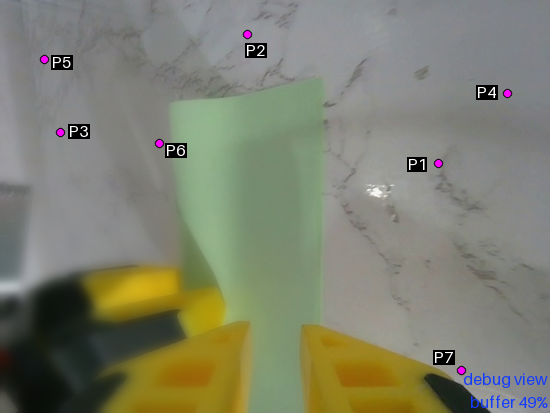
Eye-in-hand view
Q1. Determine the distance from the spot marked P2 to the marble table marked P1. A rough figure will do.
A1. 10 centimeters.

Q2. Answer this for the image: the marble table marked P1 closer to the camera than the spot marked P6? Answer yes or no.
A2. Yes.

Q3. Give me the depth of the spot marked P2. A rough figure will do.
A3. 15 centimeters.

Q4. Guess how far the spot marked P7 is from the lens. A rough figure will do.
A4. 10 centimeters.

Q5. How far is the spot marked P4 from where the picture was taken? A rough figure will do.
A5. 8 centimeters.

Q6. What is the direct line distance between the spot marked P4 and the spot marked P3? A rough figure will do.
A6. 47 centimeters.

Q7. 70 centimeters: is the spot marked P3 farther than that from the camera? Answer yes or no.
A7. No.

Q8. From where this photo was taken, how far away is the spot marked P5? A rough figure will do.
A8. 43 centimeters.

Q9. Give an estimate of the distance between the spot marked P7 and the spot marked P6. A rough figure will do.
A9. 20 centimeters.

